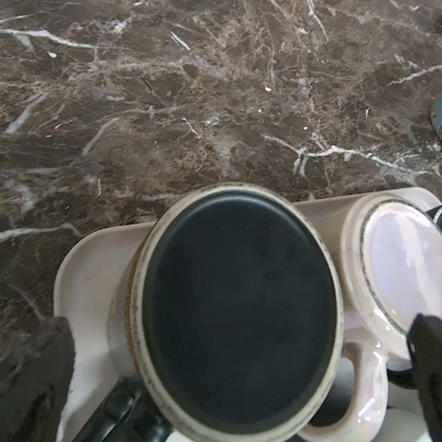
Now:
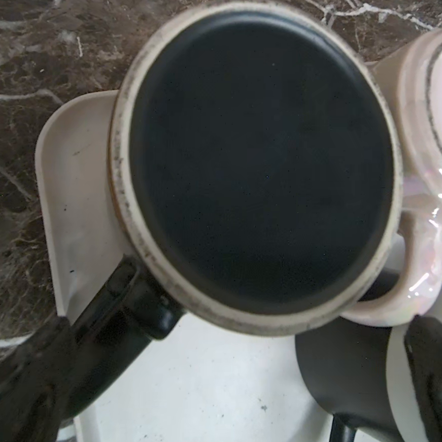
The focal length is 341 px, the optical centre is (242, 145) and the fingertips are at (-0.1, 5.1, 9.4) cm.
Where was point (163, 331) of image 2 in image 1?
out of view
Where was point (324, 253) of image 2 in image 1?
[281, 381]
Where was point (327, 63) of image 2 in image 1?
[285, 227]
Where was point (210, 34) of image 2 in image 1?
[201, 212]
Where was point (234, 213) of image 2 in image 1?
[213, 348]
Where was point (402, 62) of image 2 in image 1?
[344, 220]
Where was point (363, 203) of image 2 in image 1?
[312, 338]
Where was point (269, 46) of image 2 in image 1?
[243, 216]
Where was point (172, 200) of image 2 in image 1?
[170, 339]
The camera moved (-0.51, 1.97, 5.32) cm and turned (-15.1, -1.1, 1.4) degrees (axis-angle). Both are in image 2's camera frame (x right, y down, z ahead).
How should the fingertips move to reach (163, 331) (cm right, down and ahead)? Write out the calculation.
Match in image 1: out of view, so can't triangulate
Depth by eye ≈ 9.9 cm
Right of the camera ≈ -2.3 cm
Down from the camera ≈ 5.0 cm
From the fingertips = (right, down, depth) - fingertips = (-2.3, 5.0, 9.9) - (-0.1, 5.1, 9.4) = (-2.2, -0.1, 0.5) cm
Between the fingers? maybe
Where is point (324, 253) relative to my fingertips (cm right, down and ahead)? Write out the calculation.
Match in image 1: (281, 381)
Lens distortion: small
Without the rotation = (281, 381) rotated by (15.1, 1.1, -1.4) degrees = (286, 266)
Disparity in x = 286 - 324 = -38 px
Pixels from centre = 286 - 242 = 44 px
Depth = (focal length × move right - pixels from centre × move ahead) / disparity = (341 × (-0.51) - 44 × 5.32) / (-38) = (-173.91 - 234.08) / (-38) = -407.99 / (-38) = 10.7 cm
Right of the camera ≈ 2.6 cm
Down from the camera ≈ 3.2 cm
From the fingertips = (right, down, depth) - fingertips = (2.6, 3.2, 10.7) - (-0.1, 5.1, 9.4) = (2.7, -1.9, 1.3) cm
Between the fingers? no
